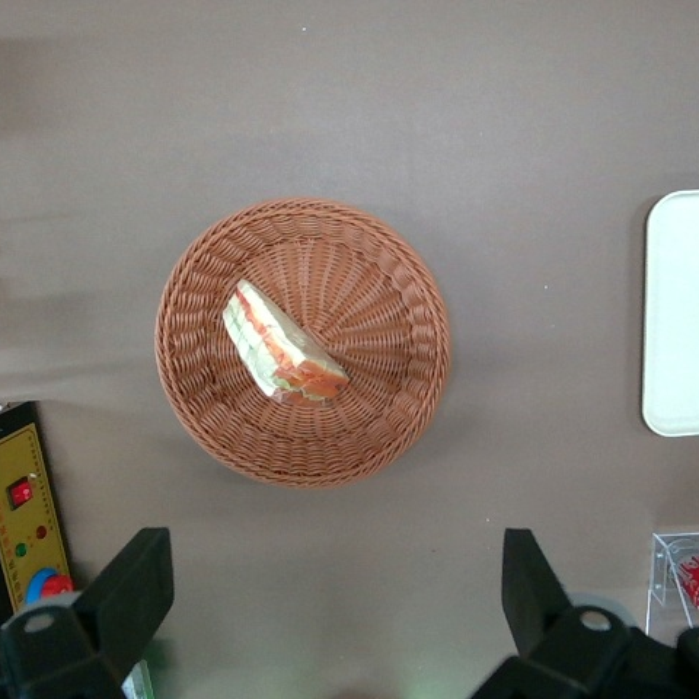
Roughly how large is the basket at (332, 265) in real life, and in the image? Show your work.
Physical size ≈ 29.2 cm
Edge pixels: (156, 342), (449, 342)
Size in pixels = 449 - 156 = 293 px
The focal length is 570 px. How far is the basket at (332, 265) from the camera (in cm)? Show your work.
Depth = focal length * physical size / size in pixels = 570 * 29.2 / 293 = 56.8 cm
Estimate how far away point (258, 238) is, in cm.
57.0
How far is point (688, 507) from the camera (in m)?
0.655
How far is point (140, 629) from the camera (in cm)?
12.9
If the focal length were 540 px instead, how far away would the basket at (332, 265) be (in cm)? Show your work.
Depth = focal length * physical size / size in pixels = 540 * 29.2 / 293 = 53.8 cm
